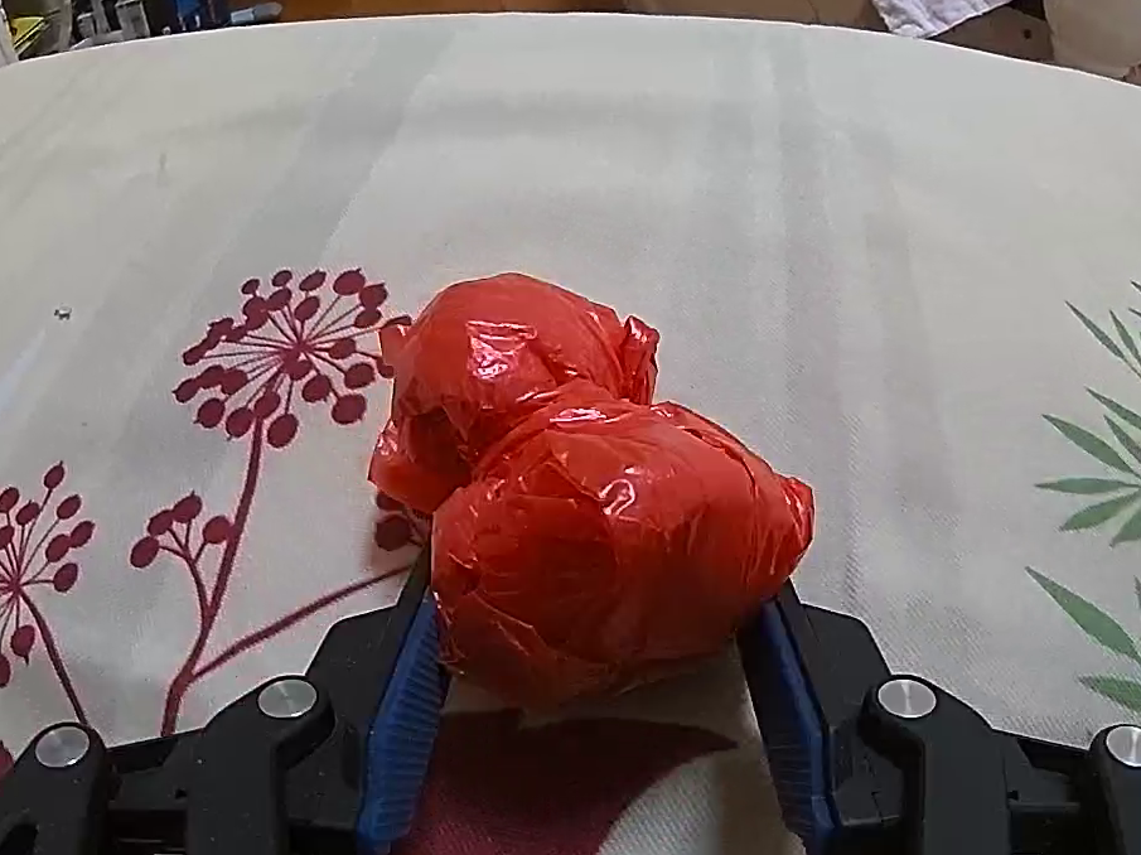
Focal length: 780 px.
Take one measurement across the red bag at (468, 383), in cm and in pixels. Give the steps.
Physical size ≈ 4.1 cm
Edges: (385, 426), (614, 311)
Apparent size = √((614 − 385)² + (426 − 311)²) = 256 px
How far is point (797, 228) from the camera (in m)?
0.189
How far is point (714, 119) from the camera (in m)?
0.221
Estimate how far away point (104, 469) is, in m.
0.145
